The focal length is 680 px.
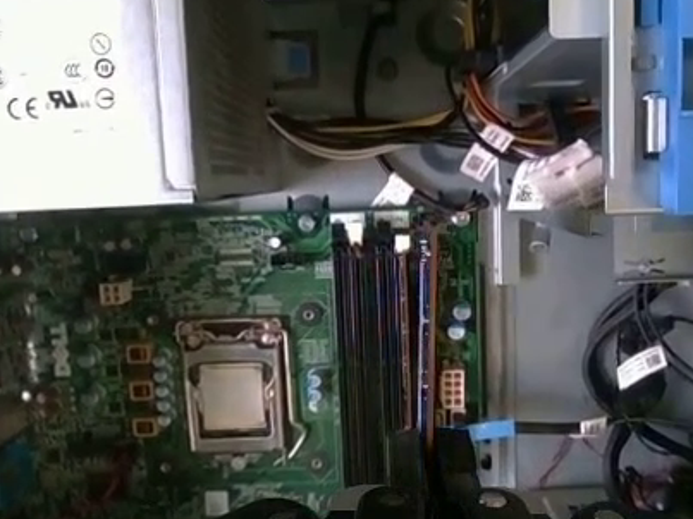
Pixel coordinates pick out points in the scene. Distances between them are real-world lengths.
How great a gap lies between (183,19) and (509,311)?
22.2 cm

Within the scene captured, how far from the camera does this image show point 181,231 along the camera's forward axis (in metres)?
0.33

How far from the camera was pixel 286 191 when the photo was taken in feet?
1.08

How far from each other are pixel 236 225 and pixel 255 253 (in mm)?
16

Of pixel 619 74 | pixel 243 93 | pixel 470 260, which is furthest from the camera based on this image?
pixel 470 260

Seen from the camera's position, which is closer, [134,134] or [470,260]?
[134,134]

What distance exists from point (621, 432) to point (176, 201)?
23.0 cm

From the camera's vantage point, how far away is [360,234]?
30.8cm

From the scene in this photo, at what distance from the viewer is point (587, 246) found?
13.08 inches

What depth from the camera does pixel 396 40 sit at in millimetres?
319

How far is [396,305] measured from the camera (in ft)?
1.04

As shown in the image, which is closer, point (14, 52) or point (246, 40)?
point (14, 52)

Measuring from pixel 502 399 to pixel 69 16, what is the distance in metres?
0.26

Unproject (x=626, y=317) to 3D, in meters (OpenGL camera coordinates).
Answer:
(0.136, -0.028, -0.323)

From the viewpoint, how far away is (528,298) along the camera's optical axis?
336 mm

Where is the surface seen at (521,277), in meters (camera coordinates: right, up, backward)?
(0.087, -0.009, -0.335)

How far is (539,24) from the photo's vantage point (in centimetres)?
18.0

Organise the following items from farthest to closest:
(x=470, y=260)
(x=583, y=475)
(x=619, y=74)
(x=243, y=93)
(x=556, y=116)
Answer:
(x=583, y=475), (x=470, y=260), (x=556, y=116), (x=243, y=93), (x=619, y=74)

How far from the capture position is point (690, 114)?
158 mm

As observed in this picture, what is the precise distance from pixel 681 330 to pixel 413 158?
0.529 feet

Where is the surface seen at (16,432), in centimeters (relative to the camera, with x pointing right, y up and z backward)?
(-16.2, -8.5, -33.7)

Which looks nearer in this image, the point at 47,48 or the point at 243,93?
the point at 47,48
